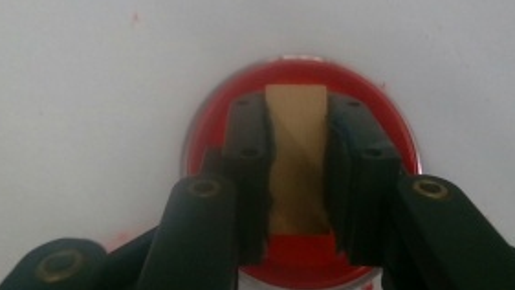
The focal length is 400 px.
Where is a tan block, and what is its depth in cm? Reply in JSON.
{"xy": [295, 158], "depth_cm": 9.7}
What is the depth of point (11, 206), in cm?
13.7
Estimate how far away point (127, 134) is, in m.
0.146
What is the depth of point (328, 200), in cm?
9.2
